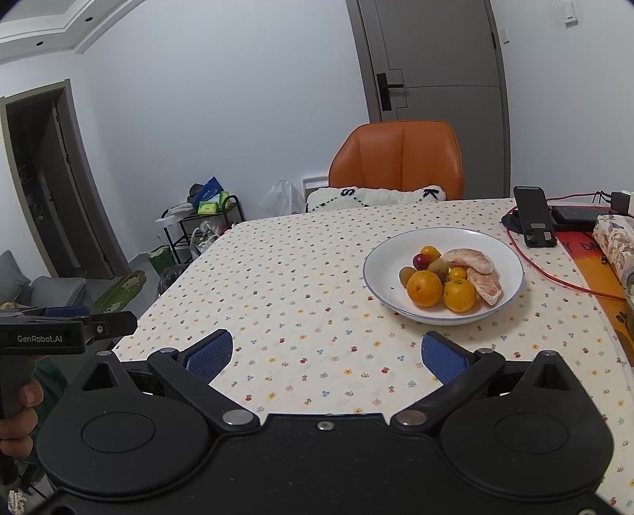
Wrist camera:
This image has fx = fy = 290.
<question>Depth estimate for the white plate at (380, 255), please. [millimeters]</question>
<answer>409 millimeters</answer>
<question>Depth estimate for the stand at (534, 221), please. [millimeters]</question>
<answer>409 millimeters</answer>
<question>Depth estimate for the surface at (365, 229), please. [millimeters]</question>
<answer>569 millimeters</answer>
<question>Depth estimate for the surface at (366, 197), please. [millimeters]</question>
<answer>911 millimeters</answer>
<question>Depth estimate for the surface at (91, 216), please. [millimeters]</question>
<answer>2150 millimeters</answer>
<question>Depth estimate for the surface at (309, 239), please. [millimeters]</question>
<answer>577 millimeters</answer>
